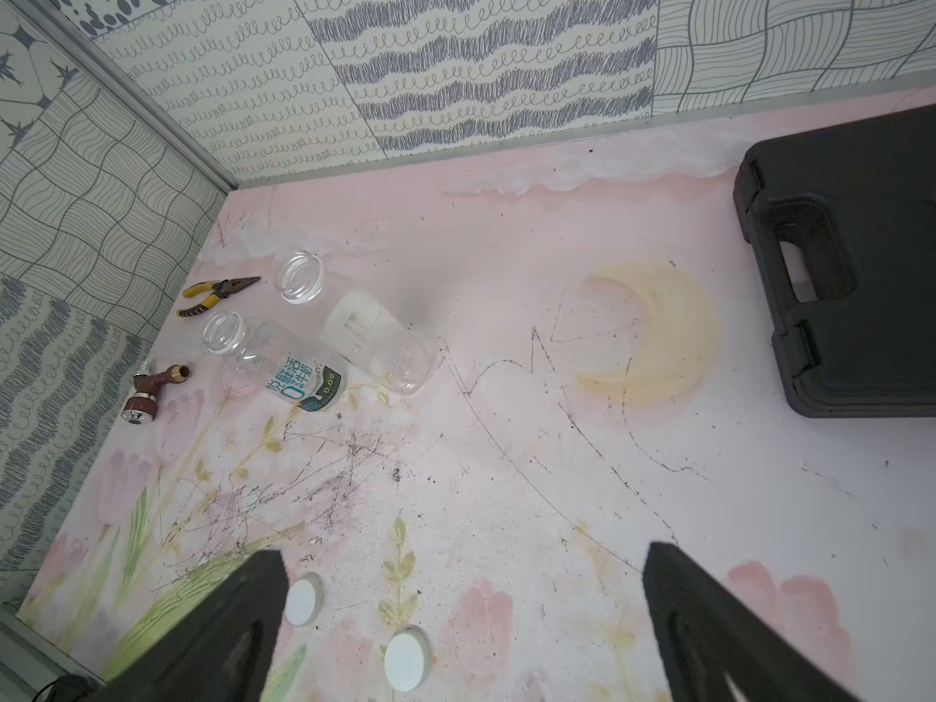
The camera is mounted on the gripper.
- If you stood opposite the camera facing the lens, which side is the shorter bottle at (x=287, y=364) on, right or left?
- Right.
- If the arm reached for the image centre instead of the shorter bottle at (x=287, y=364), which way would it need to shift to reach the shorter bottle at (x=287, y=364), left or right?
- Left.
